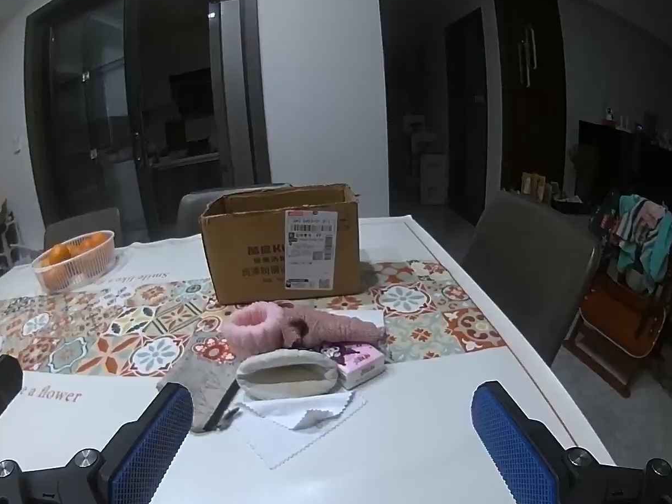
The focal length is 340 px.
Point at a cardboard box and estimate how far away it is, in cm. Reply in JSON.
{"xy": [257, 234], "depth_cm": 47.9}
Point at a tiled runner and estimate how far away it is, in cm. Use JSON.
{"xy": [112, 332], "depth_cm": 47.6}
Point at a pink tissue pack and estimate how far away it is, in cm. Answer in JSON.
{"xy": [361, 361], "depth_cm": 35.4}
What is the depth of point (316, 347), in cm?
38.3
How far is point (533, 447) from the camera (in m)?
0.068
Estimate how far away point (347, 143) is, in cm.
155.4
